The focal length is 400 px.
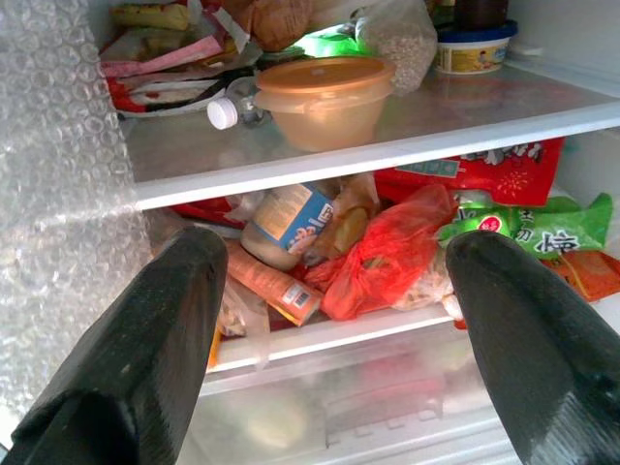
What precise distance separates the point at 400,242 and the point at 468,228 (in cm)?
7.3

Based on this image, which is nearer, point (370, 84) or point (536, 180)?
point (370, 84)

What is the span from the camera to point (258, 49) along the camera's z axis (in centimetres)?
49.0

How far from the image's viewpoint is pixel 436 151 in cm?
33.3

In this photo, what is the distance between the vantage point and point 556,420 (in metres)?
0.062

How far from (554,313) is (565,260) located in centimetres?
45.4

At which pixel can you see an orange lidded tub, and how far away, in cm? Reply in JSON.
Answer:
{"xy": [324, 93], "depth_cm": 30.9}

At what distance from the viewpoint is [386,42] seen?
491 mm

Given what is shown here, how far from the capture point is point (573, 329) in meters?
0.061

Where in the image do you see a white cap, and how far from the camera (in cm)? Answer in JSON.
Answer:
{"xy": [228, 111], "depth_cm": 38.0}

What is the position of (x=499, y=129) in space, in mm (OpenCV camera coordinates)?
(170, -97, 360)

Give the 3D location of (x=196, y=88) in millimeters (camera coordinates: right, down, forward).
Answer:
(-132, -164, 439)

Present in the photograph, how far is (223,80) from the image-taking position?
438 millimetres

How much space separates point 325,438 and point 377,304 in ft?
0.842

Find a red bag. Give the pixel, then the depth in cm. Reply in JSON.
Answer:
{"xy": [387, 257], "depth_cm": 44.7}

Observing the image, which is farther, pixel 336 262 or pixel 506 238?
pixel 336 262

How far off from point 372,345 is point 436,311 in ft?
0.287

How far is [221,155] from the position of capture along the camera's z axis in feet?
1.180

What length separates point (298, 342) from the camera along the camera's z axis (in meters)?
0.478

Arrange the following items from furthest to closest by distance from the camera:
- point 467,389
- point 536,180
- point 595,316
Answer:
point 467,389 → point 536,180 → point 595,316
